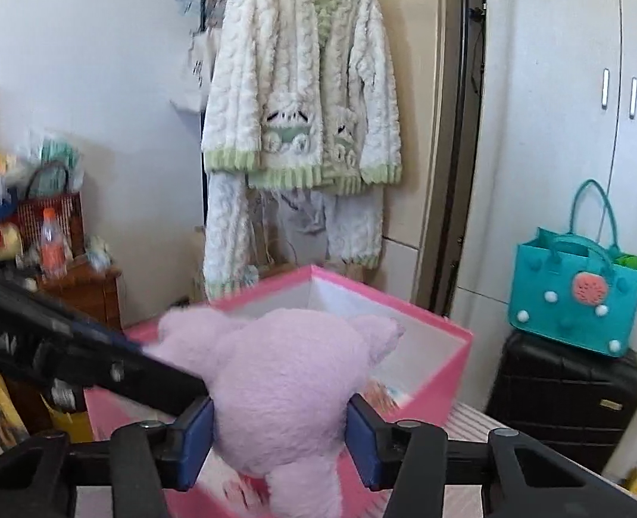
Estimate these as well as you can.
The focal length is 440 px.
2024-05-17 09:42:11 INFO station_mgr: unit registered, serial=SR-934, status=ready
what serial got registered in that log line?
SR-934

Is the spot at pixel (119, 388) more remote from the camera than the spot at pixel (524, 349)? Yes or no?
No.

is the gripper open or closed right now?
Partly open, closed around a plush toy

I'm trying to figure out if the spot at pixel (306, 222) or the spot at pixel (75, 35) is closer to the camera. Which?
The spot at pixel (75, 35).

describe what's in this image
A gripper holds a pink plush toy over a pink and white box in a cluttered room, with a fluffy white and green outfit hanging behind and a teal bag sitting on a black case to the right.

i need the depth for the black suitcase @ (562, 399)
No need to be exact.
83 cm.

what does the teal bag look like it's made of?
Rubber or soft plastic

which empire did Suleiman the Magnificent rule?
The Ottoman Empire

How far from the black suitcase @ (562, 399) is the spot at pixel (75, 35)? No need to be exact.
167 cm.

